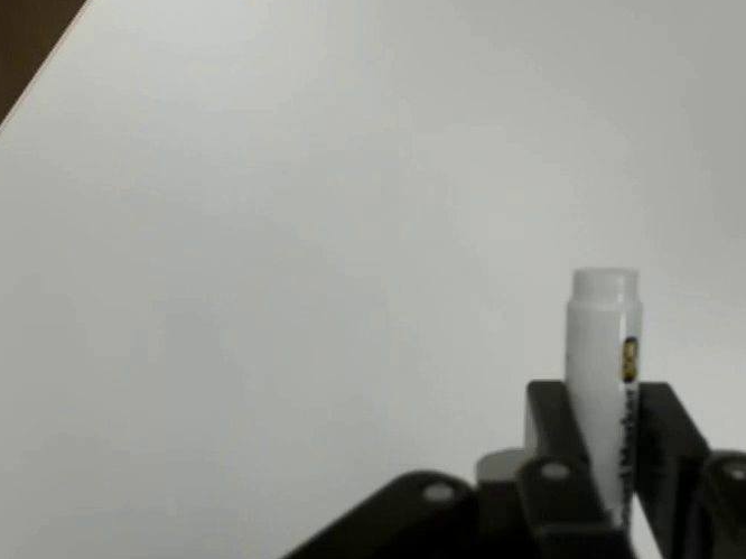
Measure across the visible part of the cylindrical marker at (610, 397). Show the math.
Actual size ≈ 1.3 cm
Edge pixels: (569, 396), (637, 398)
Apparent size = √((637 − 569)² + (398 − 396)²) = 68 px
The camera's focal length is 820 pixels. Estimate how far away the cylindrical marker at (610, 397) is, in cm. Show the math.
Depth = focal length × actual size / apparent size = 820 × 1.3 / 68 = 15.7 cm
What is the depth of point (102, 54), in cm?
38.2
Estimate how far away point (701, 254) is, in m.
0.397
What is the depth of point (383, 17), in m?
0.391
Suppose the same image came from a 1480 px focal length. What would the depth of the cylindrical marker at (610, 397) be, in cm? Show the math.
Depth = focal length × actual size / apparent size = 1480 × 1.3 / 68 = 28.3 cm
